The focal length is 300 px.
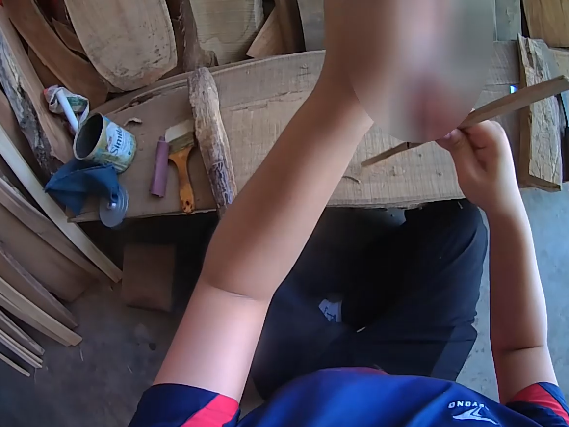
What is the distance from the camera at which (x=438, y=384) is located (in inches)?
10.00

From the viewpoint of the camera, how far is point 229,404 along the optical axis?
197 millimetres

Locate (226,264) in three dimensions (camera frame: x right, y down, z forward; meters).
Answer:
(-0.050, 0.043, 0.254)

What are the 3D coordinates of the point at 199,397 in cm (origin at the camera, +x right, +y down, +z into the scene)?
(-6.5, 13.1, 18.2)

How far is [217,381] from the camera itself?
200mm

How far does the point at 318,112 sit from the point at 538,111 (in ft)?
1.656

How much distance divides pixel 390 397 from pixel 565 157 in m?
0.549

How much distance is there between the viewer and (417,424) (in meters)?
0.195

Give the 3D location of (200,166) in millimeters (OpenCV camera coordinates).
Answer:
(-162, -89, 558)

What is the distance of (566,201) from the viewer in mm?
634

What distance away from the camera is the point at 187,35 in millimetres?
611

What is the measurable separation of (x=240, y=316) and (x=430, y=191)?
0.365 m

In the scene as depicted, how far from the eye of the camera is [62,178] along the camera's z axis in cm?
51.8

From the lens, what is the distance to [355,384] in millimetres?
267

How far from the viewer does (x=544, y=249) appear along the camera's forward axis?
614mm
